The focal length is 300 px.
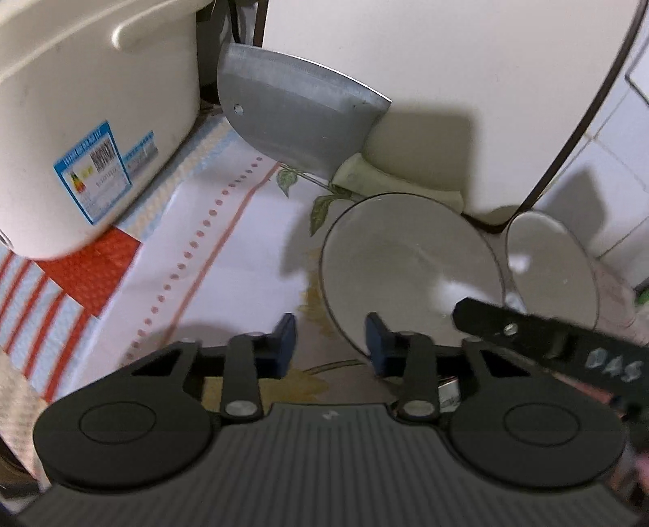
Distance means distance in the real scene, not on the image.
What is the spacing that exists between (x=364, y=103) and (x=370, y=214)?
0.10m

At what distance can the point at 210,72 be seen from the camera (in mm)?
239

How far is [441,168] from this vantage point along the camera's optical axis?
9.50 inches

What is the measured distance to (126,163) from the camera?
0.18 meters

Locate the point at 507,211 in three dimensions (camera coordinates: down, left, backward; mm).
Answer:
(-36, -167, -244)

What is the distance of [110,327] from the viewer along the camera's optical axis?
6.78 inches

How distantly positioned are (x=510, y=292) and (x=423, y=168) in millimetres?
129

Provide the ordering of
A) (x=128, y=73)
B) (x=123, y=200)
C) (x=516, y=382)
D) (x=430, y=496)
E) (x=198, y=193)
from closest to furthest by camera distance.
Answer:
(x=430, y=496) → (x=516, y=382) → (x=128, y=73) → (x=123, y=200) → (x=198, y=193)

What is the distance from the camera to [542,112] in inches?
6.65

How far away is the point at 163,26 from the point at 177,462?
220 millimetres

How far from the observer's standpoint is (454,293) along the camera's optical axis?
178 mm

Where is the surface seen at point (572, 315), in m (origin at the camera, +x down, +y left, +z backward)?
(0.056, -0.208, -0.189)

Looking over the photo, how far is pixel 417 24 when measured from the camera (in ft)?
0.53

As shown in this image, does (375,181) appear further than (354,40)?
Yes

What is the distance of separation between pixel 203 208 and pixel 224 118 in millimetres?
120

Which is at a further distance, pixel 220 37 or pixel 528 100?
pixel 220 37

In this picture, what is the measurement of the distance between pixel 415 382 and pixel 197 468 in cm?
5.5

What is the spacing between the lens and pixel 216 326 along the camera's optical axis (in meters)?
0.19

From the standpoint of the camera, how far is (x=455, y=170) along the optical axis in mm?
237

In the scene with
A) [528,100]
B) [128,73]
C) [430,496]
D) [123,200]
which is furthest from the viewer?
[123,200]

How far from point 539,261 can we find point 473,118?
134mm

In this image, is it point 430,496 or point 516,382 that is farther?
point 516,382

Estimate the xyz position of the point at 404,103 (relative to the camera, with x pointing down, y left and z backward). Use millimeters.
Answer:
(-115, -60, -213)
